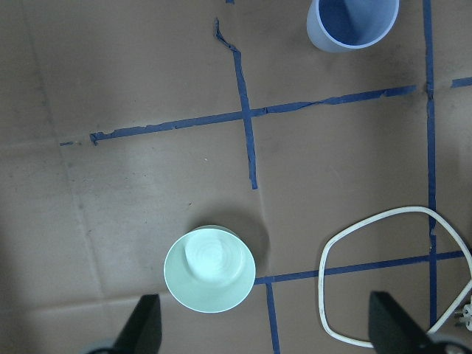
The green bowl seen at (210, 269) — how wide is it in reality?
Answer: About 11.8 cm
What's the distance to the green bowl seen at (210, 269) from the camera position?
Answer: About 48.6 cm
